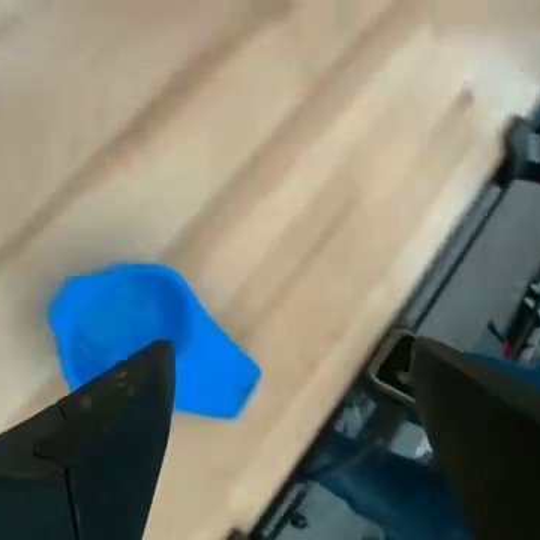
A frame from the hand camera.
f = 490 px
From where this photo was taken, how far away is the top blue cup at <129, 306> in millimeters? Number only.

175

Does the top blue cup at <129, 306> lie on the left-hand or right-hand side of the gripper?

left

